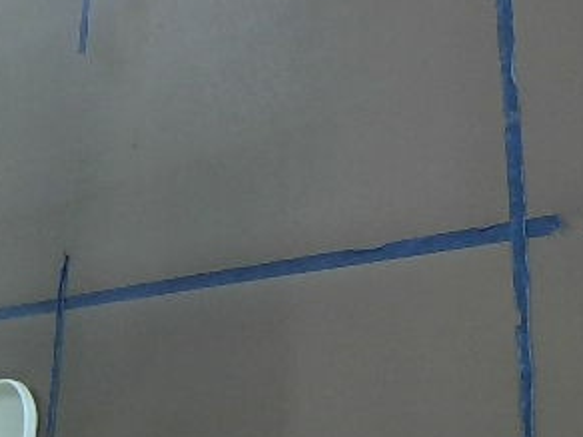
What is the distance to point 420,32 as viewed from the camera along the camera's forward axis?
53.2 centimetres

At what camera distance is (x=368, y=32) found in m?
0.561

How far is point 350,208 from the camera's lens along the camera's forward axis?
54.7cm

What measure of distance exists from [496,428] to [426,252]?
0.102m

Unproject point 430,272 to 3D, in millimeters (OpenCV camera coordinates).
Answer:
(75, 29, 499)

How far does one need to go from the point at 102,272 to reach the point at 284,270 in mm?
187

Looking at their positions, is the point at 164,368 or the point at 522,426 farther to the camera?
the point at 164,368

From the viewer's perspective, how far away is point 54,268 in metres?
0.749

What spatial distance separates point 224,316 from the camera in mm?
607

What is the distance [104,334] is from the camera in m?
0.690

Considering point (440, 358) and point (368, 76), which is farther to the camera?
point (368, 76)

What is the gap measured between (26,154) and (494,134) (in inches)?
18.26

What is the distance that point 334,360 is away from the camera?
53.6 cm

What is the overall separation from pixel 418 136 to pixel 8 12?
506 mm

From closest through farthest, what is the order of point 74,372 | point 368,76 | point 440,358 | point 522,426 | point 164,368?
point 522,426 < point 440,358 < point 368,76 < point 164,368 < point 74,372

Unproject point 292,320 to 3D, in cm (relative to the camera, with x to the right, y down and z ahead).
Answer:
(0.1, 6.1, 56.4)

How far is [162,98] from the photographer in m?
0.694

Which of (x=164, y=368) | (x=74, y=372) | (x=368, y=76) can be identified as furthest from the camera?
(x=74, y=372)

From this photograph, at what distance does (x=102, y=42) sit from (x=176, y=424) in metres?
0.320

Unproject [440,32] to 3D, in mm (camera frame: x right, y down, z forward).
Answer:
(85, -107, 522)

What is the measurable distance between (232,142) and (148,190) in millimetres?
89

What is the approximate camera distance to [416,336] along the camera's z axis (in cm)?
49.8
